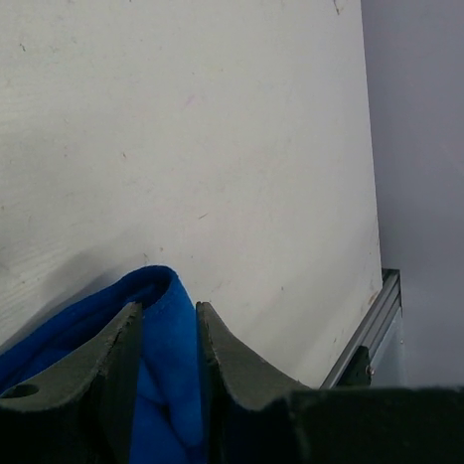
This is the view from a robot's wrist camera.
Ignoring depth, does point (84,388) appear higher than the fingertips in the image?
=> no
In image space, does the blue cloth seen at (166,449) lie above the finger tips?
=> no
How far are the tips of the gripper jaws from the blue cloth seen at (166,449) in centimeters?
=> 15.1 cm
